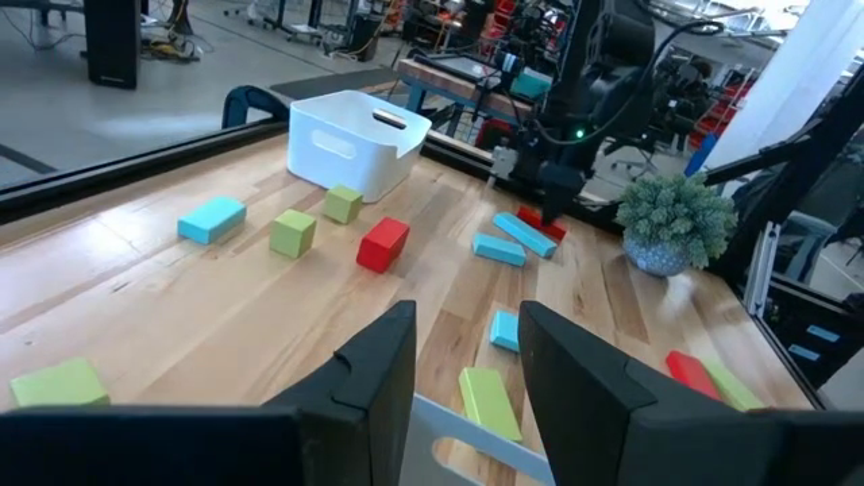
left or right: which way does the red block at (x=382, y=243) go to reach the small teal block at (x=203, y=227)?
left

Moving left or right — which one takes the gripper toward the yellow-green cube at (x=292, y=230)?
left

